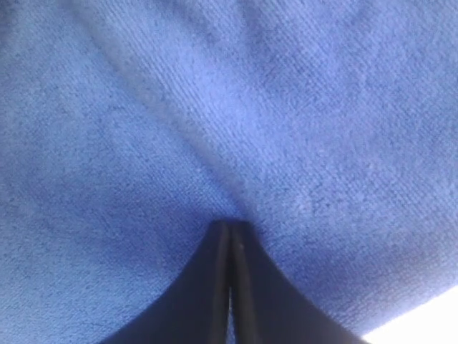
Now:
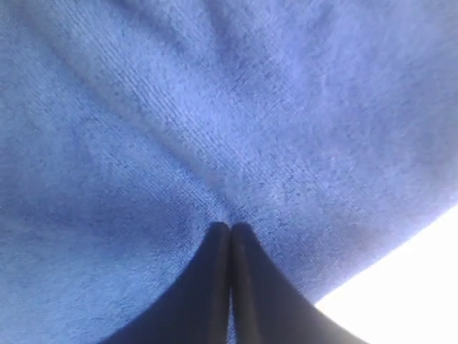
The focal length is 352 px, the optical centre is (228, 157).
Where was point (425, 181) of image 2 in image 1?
out of view
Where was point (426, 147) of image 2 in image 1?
out of view
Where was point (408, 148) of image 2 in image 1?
out of view
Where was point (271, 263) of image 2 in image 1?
on the gripper
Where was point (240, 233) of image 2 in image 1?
on the gripper
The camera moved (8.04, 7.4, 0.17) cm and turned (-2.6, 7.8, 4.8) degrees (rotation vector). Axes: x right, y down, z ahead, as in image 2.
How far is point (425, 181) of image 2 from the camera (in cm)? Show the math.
Same point in image 1: out of view, so can't triangulate
Depth by eye ≈ 12.6 cm
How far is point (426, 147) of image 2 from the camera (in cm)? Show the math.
Same point in image 1: out of view, so can't triangulate
Depth by eye ≈ 12.5 cm
